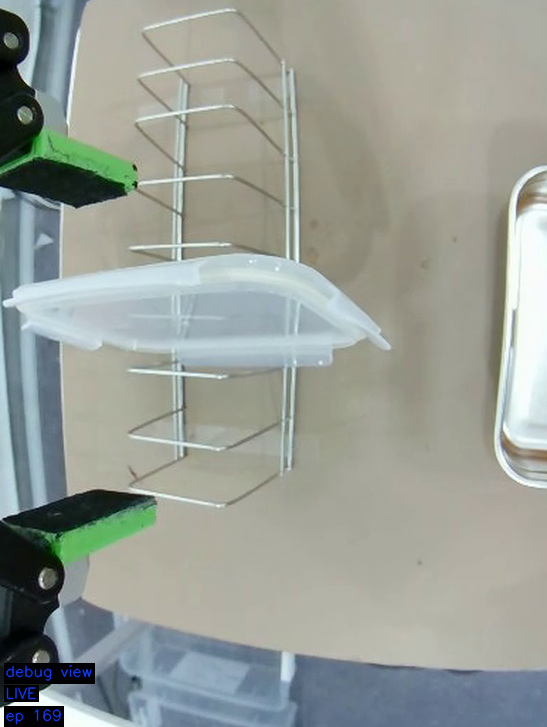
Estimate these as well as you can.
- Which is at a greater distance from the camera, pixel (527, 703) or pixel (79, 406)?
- Pixel (527, 703).
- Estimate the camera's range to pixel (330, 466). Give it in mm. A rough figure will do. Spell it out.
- Three hundred sixty-two millimetres.
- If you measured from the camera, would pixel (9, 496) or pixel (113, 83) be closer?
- Pixel (113, 83).
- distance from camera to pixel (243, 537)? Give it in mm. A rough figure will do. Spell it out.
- Three hundred eighty-two millimetres.
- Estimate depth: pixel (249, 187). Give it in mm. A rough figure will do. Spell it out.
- Three hundred seventy millimetres.
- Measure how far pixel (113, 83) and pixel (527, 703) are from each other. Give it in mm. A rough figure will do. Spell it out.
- One thousand six hundred sixty-six millimetres.
